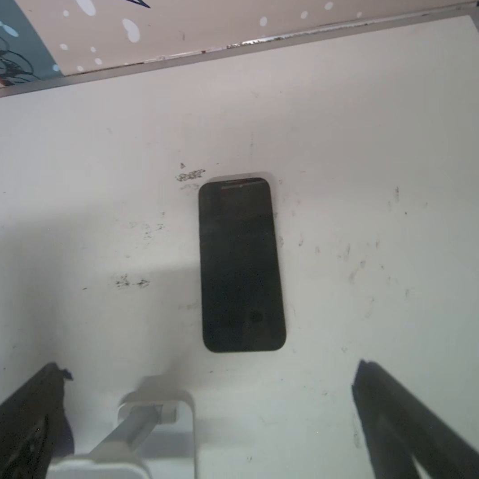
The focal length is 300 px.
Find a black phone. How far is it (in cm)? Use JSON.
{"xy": [242, 267], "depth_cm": 27.4}
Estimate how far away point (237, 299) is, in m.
0.267
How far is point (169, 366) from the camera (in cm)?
26.1
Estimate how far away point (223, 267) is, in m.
0.277
